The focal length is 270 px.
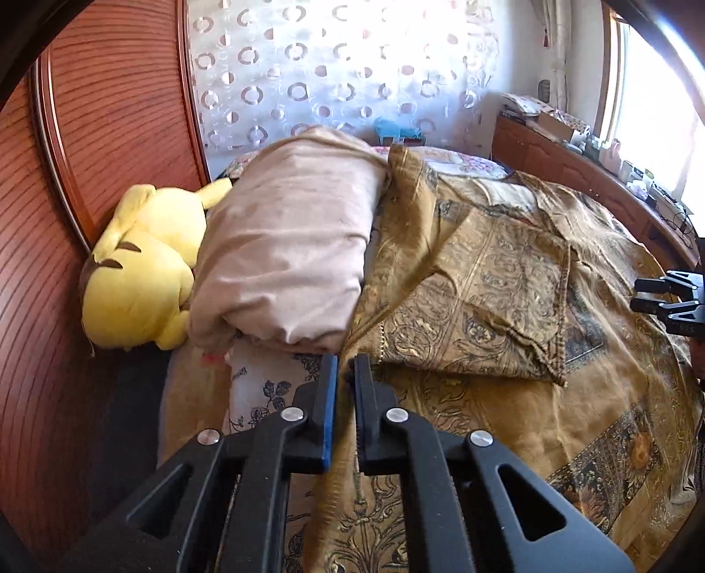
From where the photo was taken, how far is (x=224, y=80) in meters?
1.226

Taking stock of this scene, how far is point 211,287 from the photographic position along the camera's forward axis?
0.500 feet

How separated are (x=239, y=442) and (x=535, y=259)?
249 mm

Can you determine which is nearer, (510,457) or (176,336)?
(510,457)

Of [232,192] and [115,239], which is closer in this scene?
[232,192]

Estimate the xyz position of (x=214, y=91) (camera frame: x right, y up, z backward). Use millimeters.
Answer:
(-869, 1353, -1262)

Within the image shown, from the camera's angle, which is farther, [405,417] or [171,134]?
[171,134]

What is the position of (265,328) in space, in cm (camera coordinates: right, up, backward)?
(-4.2, -1.7, -13.8)

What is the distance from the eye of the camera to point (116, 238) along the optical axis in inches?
13.47

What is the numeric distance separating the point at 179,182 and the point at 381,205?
83.6cm

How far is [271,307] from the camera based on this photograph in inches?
5.47

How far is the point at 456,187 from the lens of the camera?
0.944 feet

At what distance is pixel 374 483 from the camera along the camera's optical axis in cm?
10.9

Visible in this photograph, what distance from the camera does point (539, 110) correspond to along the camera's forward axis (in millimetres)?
1185

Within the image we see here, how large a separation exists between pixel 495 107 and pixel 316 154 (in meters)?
2.160

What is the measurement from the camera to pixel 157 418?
316 millimetres

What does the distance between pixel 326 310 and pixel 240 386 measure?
6.6 centimetres

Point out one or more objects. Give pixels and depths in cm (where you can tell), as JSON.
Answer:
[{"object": "blown-out window", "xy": [652, 110]}, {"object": "curtain", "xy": [335, 83], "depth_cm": 138.4}]
